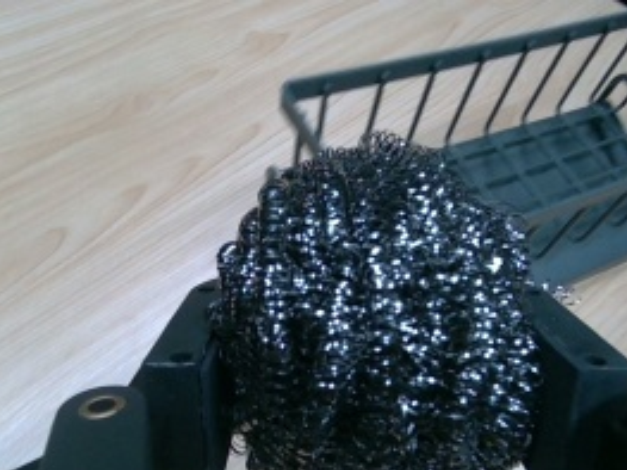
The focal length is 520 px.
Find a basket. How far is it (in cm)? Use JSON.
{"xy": [592, 118], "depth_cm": 30.8}
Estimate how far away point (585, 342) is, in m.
0.078
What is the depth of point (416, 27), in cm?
40.8
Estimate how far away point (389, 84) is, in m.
0.370
